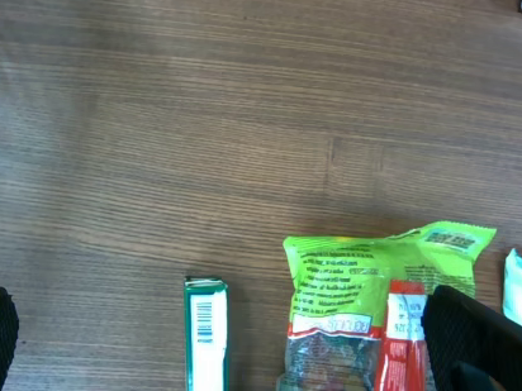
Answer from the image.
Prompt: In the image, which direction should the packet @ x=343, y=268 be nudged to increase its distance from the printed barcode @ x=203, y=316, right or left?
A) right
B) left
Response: A

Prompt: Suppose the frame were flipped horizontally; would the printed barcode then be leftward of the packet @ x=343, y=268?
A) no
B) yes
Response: A

